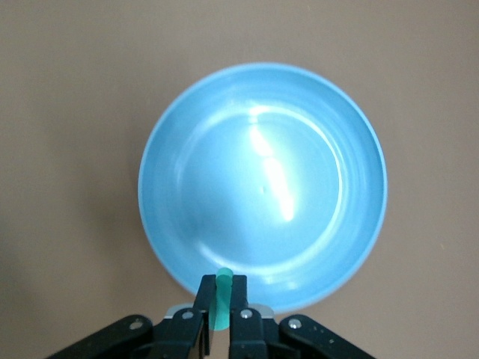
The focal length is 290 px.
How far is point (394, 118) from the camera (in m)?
0.260
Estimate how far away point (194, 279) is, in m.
0.237
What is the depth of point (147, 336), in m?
0.107
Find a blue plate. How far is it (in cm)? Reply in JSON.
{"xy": [263, 185], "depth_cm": 25.1}
